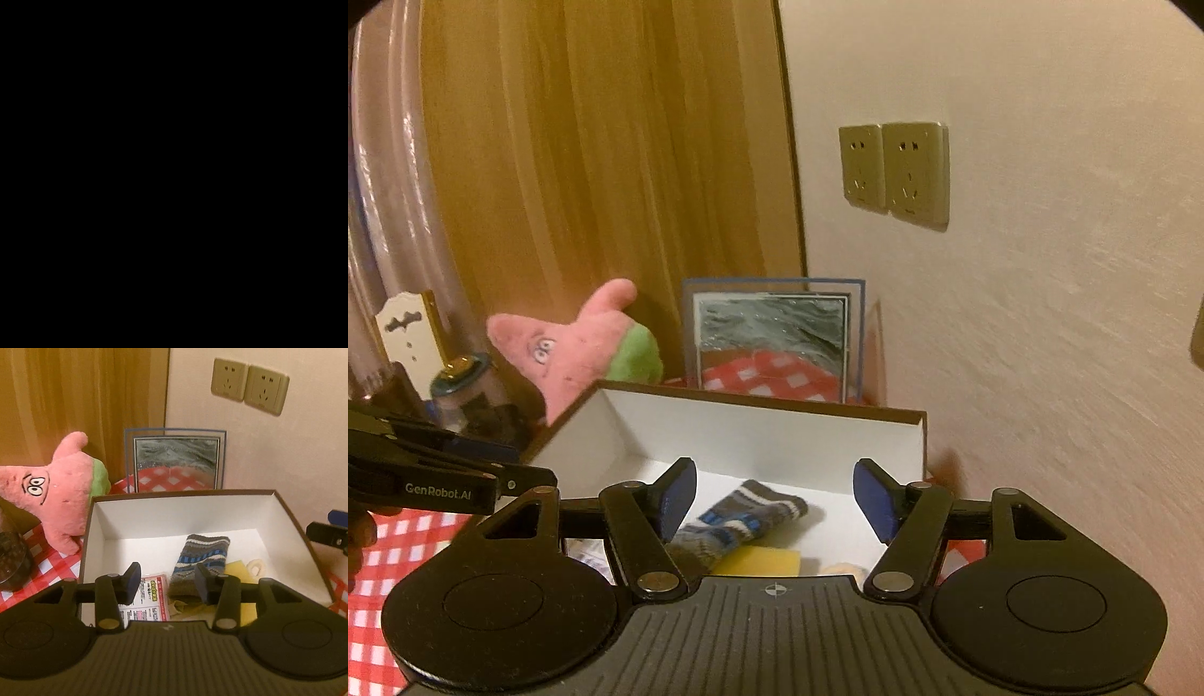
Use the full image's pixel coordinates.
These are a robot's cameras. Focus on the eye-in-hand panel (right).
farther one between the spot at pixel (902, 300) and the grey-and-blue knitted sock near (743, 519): the spot at pixel (902, 300)
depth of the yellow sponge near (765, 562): 29.7 centimeters
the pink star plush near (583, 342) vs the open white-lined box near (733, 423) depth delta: 6.6 centimeters
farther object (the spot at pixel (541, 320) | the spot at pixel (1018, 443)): the spot at pixel (541, 320)
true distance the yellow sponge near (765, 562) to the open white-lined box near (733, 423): 13.5 centimeters
